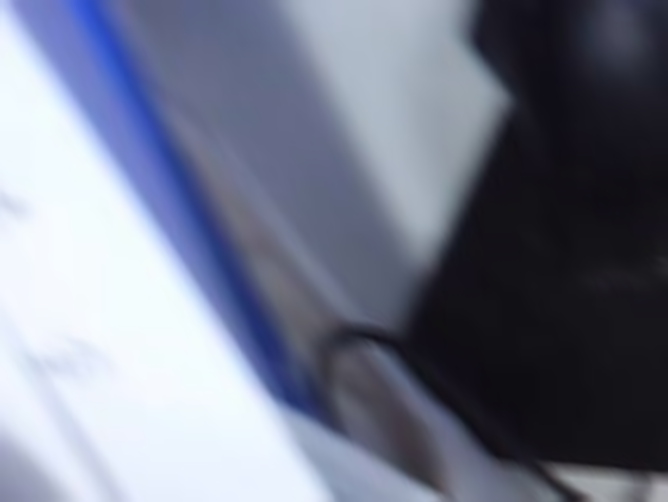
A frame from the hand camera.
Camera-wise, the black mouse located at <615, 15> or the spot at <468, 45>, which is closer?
black mouse located at <615, 15>
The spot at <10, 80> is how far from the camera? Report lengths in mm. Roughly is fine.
117
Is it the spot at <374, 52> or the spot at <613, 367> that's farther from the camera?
spot at <613, 367>
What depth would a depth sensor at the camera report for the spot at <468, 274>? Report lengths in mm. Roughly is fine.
293
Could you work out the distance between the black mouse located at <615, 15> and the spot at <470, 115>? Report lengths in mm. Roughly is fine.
57
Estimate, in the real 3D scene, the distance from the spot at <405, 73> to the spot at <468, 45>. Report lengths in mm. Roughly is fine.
16
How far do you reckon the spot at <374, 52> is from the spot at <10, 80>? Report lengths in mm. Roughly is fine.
137
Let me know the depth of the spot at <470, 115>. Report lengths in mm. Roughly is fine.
259
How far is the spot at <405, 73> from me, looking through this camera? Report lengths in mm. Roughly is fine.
249
